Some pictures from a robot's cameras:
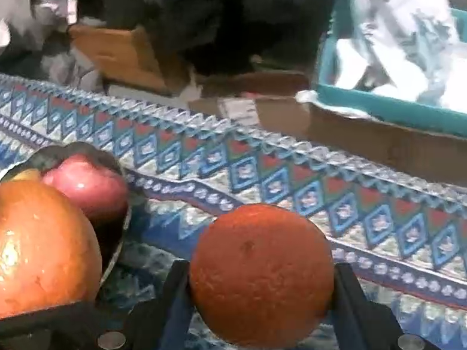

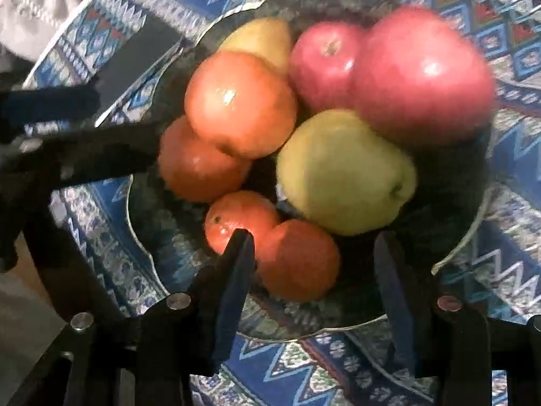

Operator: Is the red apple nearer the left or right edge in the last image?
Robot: right
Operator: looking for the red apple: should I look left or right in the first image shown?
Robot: left
